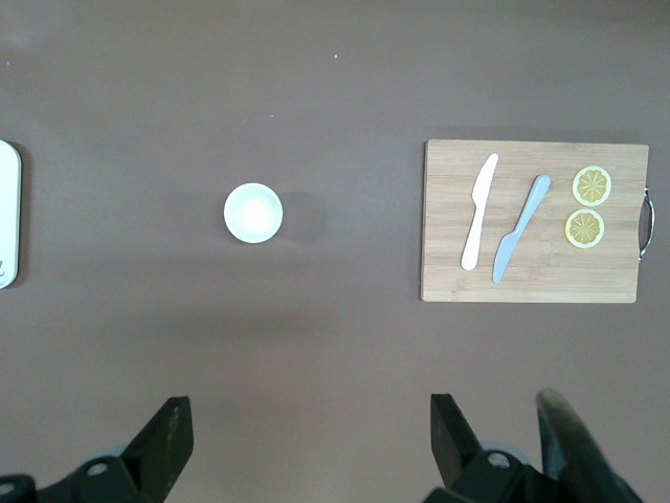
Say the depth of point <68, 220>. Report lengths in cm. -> 59.7
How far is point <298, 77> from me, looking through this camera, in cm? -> 58.5
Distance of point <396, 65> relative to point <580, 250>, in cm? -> 39.0
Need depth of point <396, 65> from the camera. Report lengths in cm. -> 58.6
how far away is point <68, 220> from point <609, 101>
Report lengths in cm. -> 82.4
